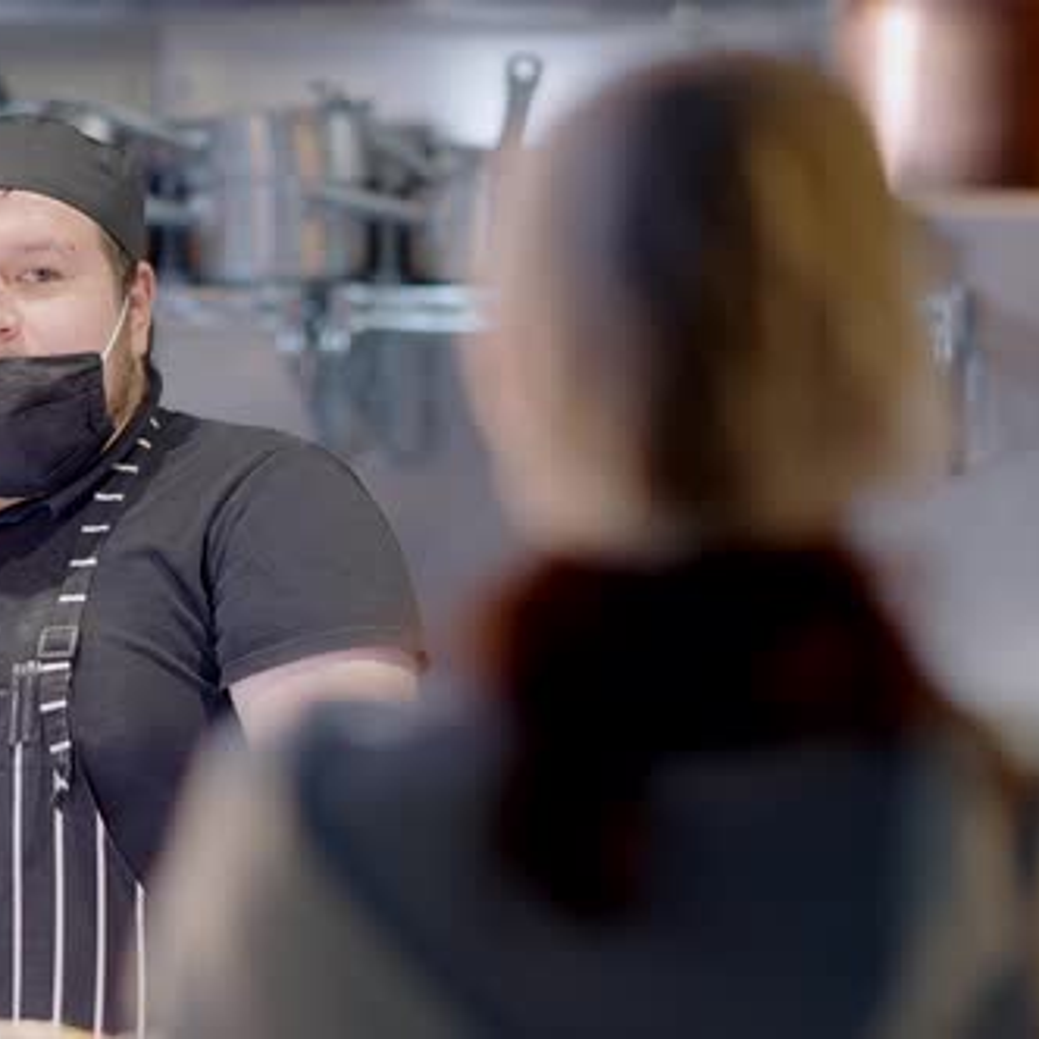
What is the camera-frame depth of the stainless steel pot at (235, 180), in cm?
302.9
